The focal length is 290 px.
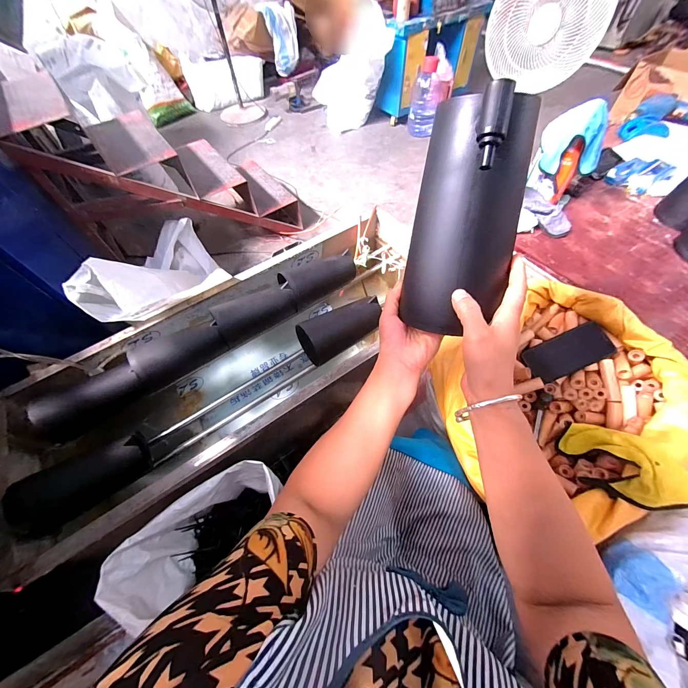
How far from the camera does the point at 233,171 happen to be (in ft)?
4.99

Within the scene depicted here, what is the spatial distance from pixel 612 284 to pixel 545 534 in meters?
0.65

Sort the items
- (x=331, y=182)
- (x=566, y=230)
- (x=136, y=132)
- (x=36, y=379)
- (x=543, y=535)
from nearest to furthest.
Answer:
(x=543, y=535), (x=566, y=230), (x=36, y=379), (x=136, y=132), (x=331, y=182)

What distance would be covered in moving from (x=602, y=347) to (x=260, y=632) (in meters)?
0.71

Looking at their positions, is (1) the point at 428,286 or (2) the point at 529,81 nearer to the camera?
(1) the point at 428,286

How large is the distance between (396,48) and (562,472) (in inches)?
107.33

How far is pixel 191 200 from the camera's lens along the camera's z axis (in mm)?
1398

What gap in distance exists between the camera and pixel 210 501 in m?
0.71

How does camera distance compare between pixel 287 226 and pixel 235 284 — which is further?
pixel 287 226

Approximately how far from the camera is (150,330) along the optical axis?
2.904 feet

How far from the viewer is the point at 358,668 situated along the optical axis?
0.684 feet

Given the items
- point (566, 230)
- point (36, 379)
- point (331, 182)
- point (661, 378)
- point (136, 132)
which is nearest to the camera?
point (661, 378)

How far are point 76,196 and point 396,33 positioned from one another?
225.3cm

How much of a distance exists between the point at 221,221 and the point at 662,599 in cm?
232.6

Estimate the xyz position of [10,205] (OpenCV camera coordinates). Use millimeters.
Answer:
(-1021, -423, 896)

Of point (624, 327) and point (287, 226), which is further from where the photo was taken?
point (287, 226)

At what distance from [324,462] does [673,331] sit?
74.8 centimetres

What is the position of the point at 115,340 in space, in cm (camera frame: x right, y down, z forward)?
(-66.9, -1.1, 85.7)

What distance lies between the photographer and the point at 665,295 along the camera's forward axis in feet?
2.08

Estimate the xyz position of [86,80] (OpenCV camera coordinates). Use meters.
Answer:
(-1.468, -1.506, 1.670)

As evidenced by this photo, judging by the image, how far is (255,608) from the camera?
8.43 inches

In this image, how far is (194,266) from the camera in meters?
1.47

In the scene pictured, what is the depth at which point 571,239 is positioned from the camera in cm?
74.3
